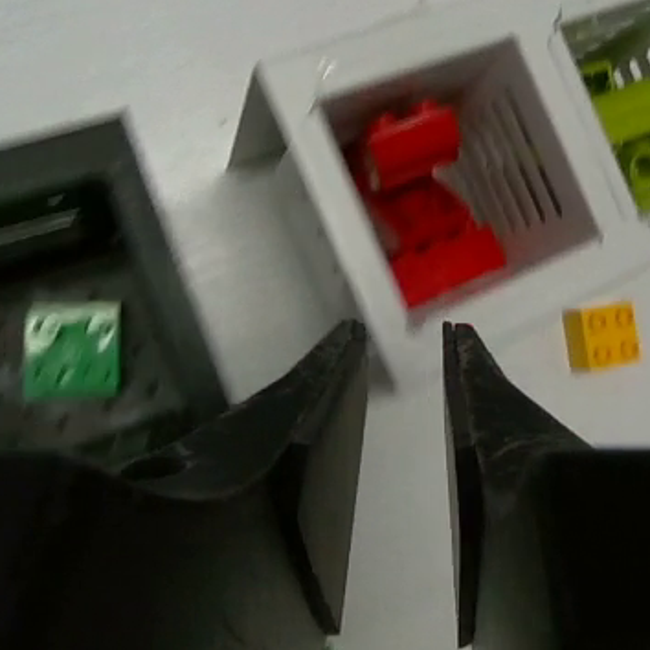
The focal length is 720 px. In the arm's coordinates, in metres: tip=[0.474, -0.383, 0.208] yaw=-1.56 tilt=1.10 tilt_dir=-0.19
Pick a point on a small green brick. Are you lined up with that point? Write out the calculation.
Small green brick: at (70, 336)
Spot straight below the gripper: (266, 363)
Offset right in the image ≈ -0.078 m
Offset up in the image ≈ 0.007 m
Image right, in the arm's axes = (cos(yaw), sin(yaw)) = (cos(-1.56), sin(-1.56)) = (0.011, -1.000)
Image up, in the arm's axes = (-sin(yaw), cos(yaw)) = (1.000, 0.011)
Move = offset right × image right + offset up × image up = -0.078 × (0.011, -1.000) + 0.007 × (1.000, 0.011) = (0.006, 0.078) m
Target = tip + move = (0.474, -0.383) + (0.006, 0.078) = (0.480, -0.305) m
Distance to move = √(0.006² + 0.078²) = 0.078 m
Lined up (within 0.02 m)? 0.078 ≥ 0.02, so no
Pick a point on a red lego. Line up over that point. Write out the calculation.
Red lego: at (434, 241)
Spot straight below the gripper: (266, 363)
Offset right in the image ≈ 0.054 m
Offset up in the image ≈ 0.047 m
Image right, in the arm's axes = (cos(yaw), sin(yaw)) = (cos(-1.56), sin(-1.56)) = (0.011, -1.000)
Image up, in the arm's axes = (-sin(yaw), cos(yaw)) = (1.000, 0.011)
Move = offset right × image right + offset up × image up = 0.054 × (0.011, -1.000) + 0.047 × (1.000, 0.011) = (0.048, -0.053) m
Target = tip + move = (0.474, -0.383) + (0.048, -0.053) = (0.522, -0.436) m
Distance to move = √(0.048² + (-0.053)²) = 0.072 m
Lined up before moving (within 0.02 m)? 0.072 ≥ 0.02, so no
